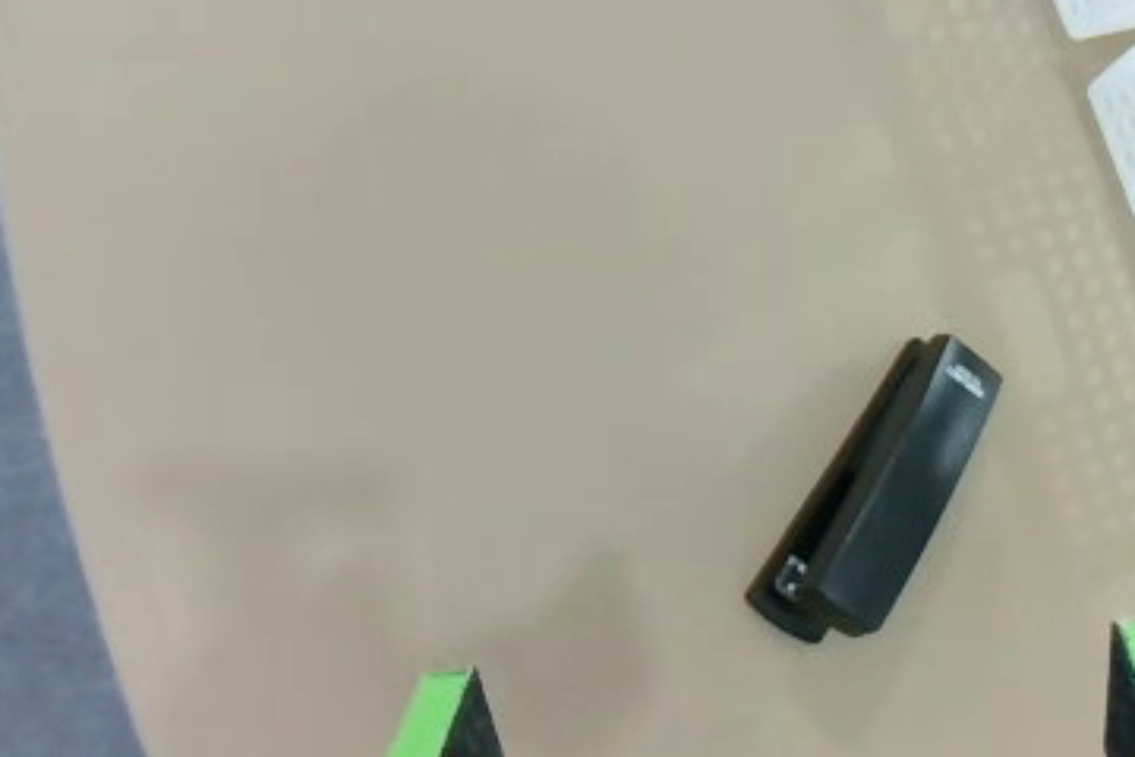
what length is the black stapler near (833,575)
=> 0.119 metres
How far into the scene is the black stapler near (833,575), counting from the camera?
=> 0.365 metres
